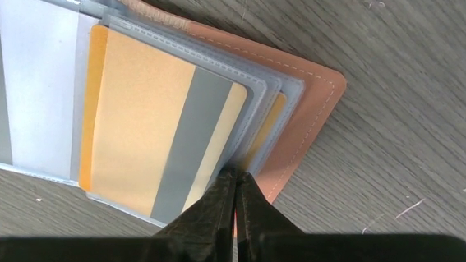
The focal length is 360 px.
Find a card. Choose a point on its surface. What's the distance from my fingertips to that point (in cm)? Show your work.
Where the fingertips would meet: pixel (233, 177), depth ≈ 14.9 cm
Card: pixel (163, 107), depth ≈ 12.8 cm
Ahead = object depth - fingertip depth = 12.8 - 14.9 = -2.1 cm
Right of the fingertips ≈ -2.5 cm
Down from the fingertips ≈ -2.8 cm
Straight-line distance = sqrt(ahead^2 + right^2 + down^2) = sqrt((-2.1)^2 + (-2.5)^2 + (-2.8)^2) = 4.3 cm
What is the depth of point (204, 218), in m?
0.09
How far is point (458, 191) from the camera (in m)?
0.15
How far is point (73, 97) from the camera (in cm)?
13.5
